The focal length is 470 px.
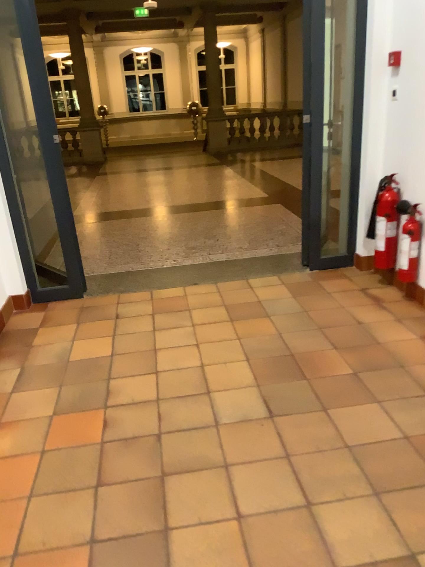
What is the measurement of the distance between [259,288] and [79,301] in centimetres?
133

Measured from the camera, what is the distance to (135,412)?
221cm

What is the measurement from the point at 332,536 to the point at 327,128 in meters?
3.43

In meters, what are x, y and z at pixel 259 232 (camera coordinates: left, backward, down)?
(-0.49, -4.79, -0.46)

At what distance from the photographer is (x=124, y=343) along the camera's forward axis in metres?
2.84

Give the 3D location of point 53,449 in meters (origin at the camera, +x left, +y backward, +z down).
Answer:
(0.68, -2.01, 0.74)

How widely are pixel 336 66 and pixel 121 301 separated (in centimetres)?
265

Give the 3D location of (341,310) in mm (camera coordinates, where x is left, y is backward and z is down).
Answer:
(-843, -3051, 214)

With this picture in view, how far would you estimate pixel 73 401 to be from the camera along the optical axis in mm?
2324

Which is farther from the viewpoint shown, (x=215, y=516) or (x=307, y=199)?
(x=307, y=199)

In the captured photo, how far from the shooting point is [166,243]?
4660mm

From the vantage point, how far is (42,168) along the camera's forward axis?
3.31 meters

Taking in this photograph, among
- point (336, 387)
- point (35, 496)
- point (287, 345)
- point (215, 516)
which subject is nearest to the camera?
point (215, 516)

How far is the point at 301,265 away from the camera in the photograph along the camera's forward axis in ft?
12.5

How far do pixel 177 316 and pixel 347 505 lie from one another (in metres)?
1.74

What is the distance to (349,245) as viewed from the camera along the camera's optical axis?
12.2 ft

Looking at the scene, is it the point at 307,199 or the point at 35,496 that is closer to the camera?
the point at 35,496

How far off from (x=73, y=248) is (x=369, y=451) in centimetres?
237

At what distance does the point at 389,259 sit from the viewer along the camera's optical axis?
3355 millimetres

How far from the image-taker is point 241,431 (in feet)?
6.66

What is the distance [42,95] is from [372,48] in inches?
87.5

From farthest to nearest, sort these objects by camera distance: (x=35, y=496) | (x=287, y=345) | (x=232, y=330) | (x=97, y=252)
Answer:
(x=97, y=252)
(x=232, y=330)
(x=287, y=345)
(x=35, y=496)

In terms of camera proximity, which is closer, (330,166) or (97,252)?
(330,166)
